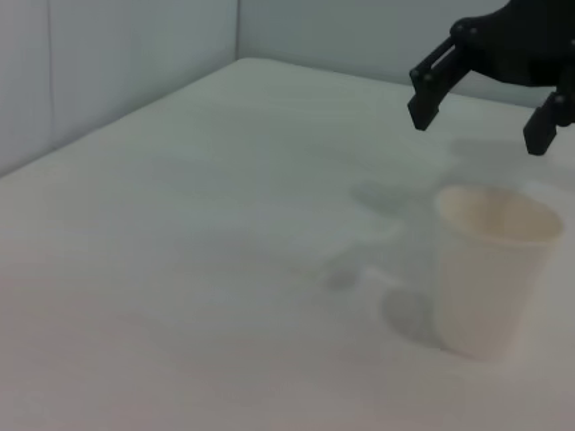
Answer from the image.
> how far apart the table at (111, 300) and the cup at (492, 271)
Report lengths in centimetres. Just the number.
22.0
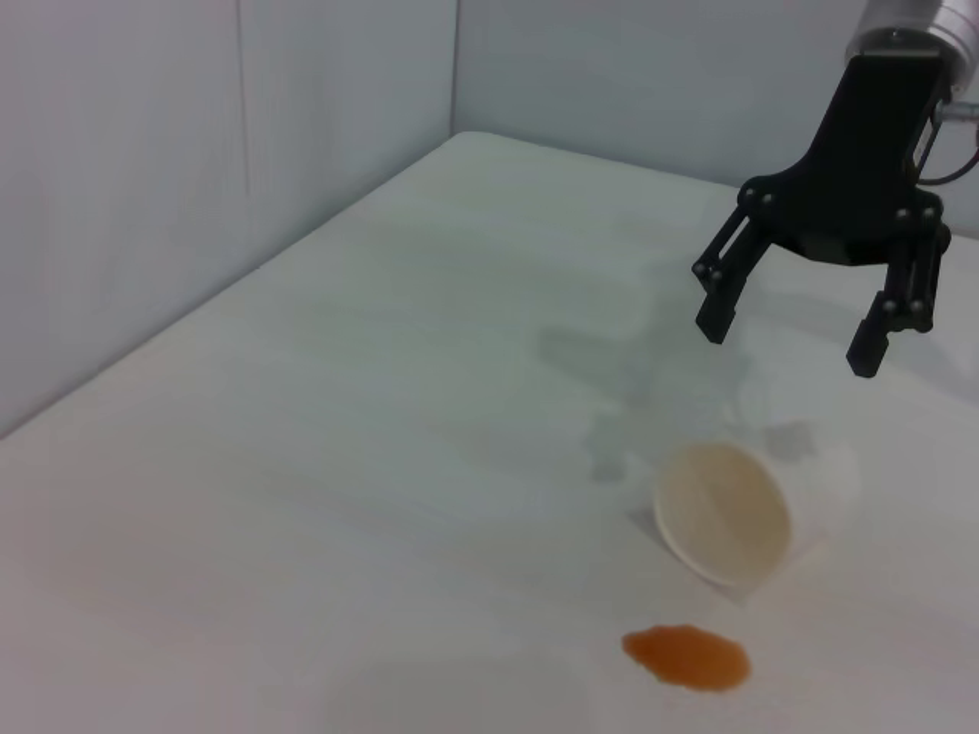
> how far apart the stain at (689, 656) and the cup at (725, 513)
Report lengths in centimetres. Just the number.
7.9
